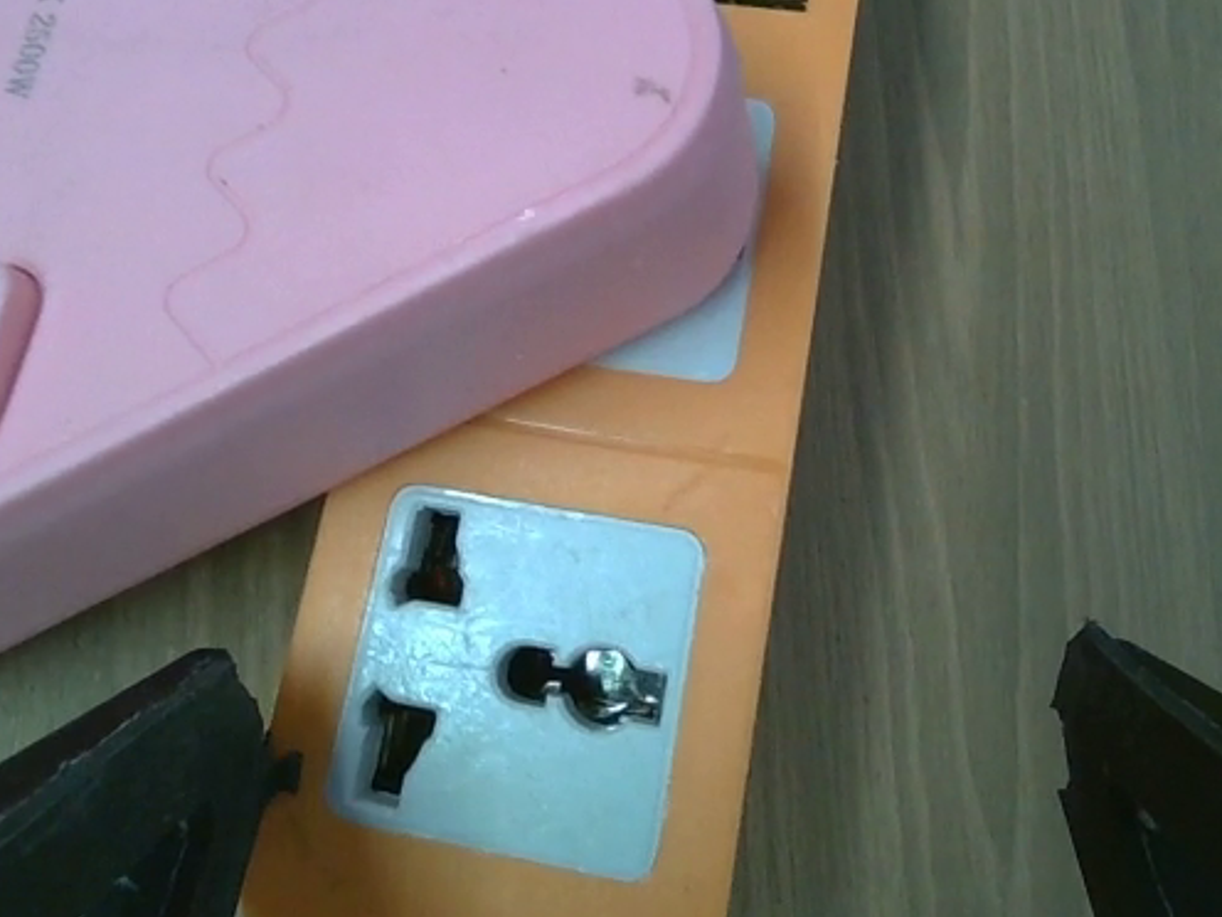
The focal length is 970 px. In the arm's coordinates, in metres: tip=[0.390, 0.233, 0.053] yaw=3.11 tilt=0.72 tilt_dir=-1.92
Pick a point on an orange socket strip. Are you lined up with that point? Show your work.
Orange socket strip: pixel (693, 457)
Where the gripper would land if it went straight down: (661, 700)
Offset right in the image ≈ 0.003 m
Offset up in the image ≈ 0.024 m
Image right, in the arm's axes = (cos(yaw), sin(yaw)) = (cos(3.11), sin(3.11)) = (-1.000, 0.032)
Image up, in the arm's axes = (-sin(yaw), cos(yaw)) = (-0.032, -1.000)
Move = offset right × image right + offset up × image up = 0.003 × (-1.000, 0.032) + 0.024 × (-0.032, -1.000) = (-0.004, -0.024) m
Goal = tip + move = (0.390, 0.233) + (-0.004, -0.024) = (0.386, 0.209) m
Length of the move = √((-0.004)² + (-0.024)²) = 0.024 m
Lined up (within 0.02 m)? 0.024 ≥ 0.02, so no
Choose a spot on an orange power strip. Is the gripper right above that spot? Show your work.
Orange power strip: pixel (594, 851)
Where the gripper would land if it went straight down: (661, 700)
Offset right in the image ≈ -0.007 m
Offset up in the image ≈ -0.014 m
Image right, in the arm's axes = (cos(yaw), sin(yaw)) = (cos(3.11), sin(3.11)) = (-1.000, 0.032)
Image up, in the arm's axes = (-sin(yaw), cos(yaw)) = (-0.032, -1.000)
Move = offset right × image right + offset up × image up = -0.007 × (-1.000, 0.032) + (-0.014) × (-0.032, -1.000) = (0.007, 0.014) m
Goal = tip + move = (0.390, 0.233) + (0.007, 0.014) = (0.397, 0.247) m
Length of the move = √(0.007² + 0.014²) = 0.016 m
Lined up (within 0.02 m)? 0.016 < 0.02, so yes
